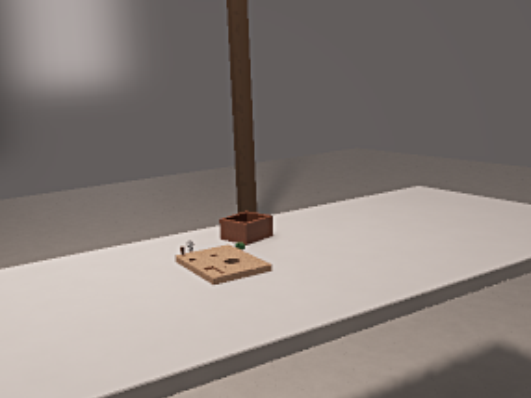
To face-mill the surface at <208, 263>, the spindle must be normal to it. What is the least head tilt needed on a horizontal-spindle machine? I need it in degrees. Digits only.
89

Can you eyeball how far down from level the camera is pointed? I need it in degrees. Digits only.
12

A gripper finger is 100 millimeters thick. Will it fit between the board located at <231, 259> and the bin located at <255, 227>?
no

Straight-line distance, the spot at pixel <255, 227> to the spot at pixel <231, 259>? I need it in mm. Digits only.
158

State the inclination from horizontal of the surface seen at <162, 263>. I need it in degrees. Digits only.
0

